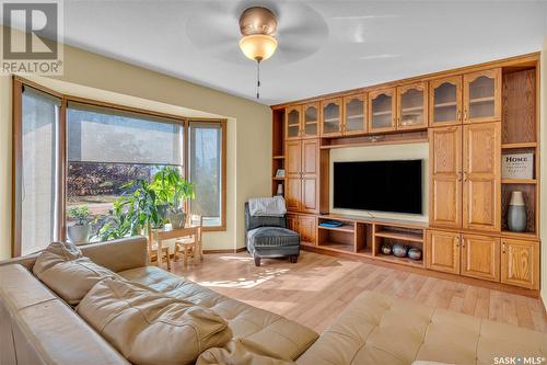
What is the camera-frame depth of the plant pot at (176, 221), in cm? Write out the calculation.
Edges: (177, 211), (177, 228)
Physical span parallel to the image plane ≈ 23.8 cm
Apparent span = 228 - 211 = 17 px
Focal length ≈ 280 px
Distance from the camera = focal length × physical span / apparent span = 280 × 23.8 / 17 = 392.0 cm
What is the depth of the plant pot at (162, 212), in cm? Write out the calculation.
Edges: (163, 204), (163, 219)
Physical span parallel to the image plane ≈ 20.0 cm
Apparent span = 219 - 204 = 15 px
Distance from the camera = focal length × physical span / apparent span = 280 × 20.0 / 15 = 373.3 cm
